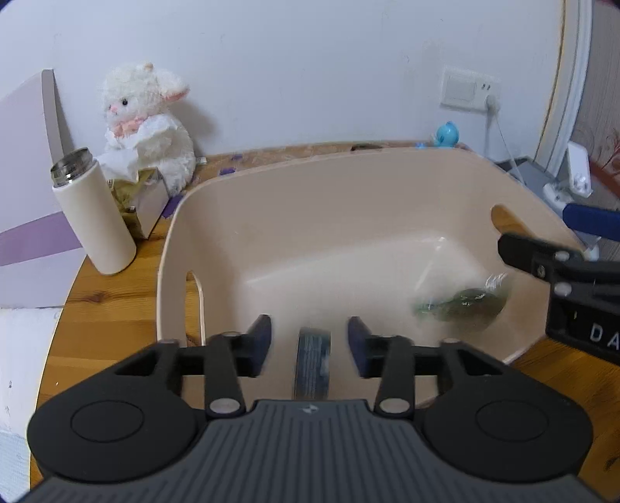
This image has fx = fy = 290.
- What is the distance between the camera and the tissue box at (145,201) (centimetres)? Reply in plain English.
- From the viewpoint of this photo, the tissue box at (145,201) is 34.9 centimetres away.
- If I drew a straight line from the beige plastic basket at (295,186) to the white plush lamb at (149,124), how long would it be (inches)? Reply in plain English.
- The white plush lamb at (149,124) lies at a distance from the beige plastic basket at (295,186) of about 11.2 inches.
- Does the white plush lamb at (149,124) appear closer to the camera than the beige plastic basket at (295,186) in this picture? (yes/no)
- no
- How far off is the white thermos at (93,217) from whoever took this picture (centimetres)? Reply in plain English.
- Along the camera's viewing axis, the white thermos at (93,217) is 25.3 centimetres out.
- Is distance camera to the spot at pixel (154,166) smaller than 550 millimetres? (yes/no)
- yes
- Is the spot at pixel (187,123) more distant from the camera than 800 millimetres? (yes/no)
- no
